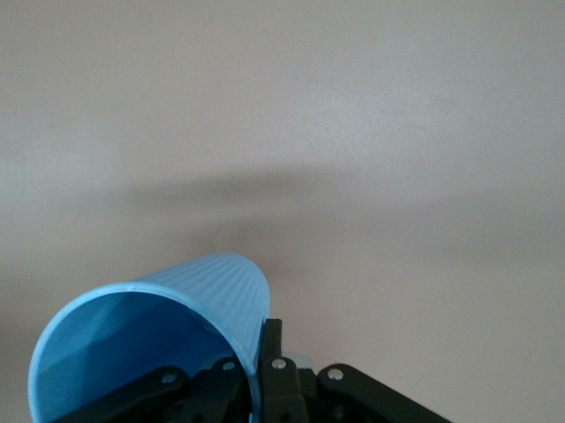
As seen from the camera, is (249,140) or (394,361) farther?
(394,361)

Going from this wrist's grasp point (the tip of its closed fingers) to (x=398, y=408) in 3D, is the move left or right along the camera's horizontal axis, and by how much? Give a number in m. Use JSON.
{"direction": "right", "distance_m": 0.042}

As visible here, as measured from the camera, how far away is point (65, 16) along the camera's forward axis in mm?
364

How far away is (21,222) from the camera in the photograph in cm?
41.0

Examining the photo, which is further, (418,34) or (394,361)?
(394,361)

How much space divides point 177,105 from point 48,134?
15.7cm

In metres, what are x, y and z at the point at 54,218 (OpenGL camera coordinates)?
(-0.277, -0.007, -0.407)

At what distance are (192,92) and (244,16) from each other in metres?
0.10

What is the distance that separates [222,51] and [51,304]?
0.37m

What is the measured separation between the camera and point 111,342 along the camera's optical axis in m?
0.15

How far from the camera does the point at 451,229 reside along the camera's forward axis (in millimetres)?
380

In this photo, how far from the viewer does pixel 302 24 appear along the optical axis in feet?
1.15

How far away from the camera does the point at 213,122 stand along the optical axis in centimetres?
37.5

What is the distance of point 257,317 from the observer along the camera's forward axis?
0.468ft

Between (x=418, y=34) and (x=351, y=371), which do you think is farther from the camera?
(x=418, y=34)

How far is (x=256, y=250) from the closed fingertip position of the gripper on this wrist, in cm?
23.6

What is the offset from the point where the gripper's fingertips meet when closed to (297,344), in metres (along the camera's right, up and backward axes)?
(0.027, -0.101, -0.253)

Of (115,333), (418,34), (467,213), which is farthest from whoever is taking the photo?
(467,213)

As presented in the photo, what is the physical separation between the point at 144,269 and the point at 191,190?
11.4 cm

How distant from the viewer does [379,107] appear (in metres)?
0.36

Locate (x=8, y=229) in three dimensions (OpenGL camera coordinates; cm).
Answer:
(-33.7, -2.0, -41.2)

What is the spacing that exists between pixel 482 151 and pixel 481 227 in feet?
0.28

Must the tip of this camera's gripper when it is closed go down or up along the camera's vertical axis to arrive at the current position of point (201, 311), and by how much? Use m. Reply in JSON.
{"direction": "up", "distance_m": 0.028}

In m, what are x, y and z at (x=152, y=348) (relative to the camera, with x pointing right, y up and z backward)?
(-0.066, -0.068, -0.170)

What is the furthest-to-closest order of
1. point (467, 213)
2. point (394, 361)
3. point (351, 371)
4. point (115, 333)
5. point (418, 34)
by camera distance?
point (394, 361)
point (467, 213)
point (418, 34)
point (115, 333)
point (351, 371)

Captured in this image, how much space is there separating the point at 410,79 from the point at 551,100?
145 mm

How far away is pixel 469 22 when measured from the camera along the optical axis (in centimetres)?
34.1
